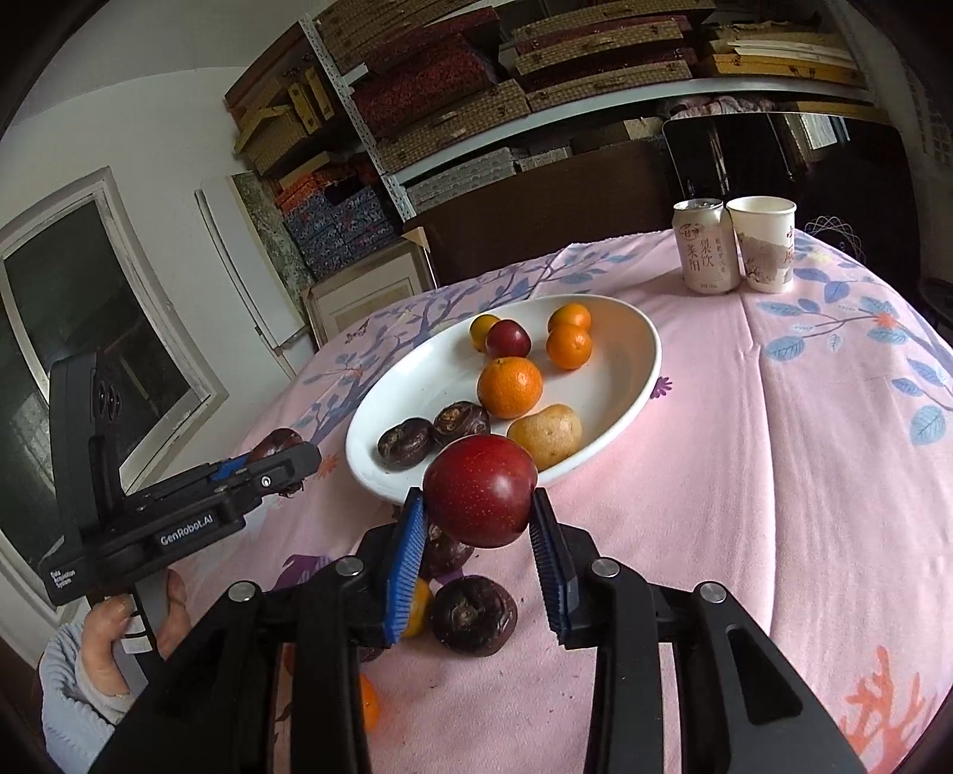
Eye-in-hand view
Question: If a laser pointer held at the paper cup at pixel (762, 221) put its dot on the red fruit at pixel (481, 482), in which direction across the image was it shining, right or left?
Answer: Left.

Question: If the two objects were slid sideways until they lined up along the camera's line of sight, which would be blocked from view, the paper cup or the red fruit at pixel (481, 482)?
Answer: The paper cup.

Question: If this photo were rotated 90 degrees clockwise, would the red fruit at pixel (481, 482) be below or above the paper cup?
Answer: Above.

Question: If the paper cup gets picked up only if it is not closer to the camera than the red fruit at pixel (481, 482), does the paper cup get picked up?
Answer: Yes.

